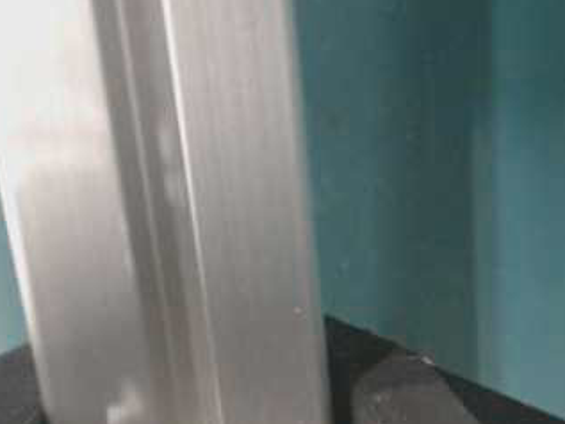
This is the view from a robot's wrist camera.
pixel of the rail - (155,280)
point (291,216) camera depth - 0.114 m.
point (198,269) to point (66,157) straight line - 0.017 m.
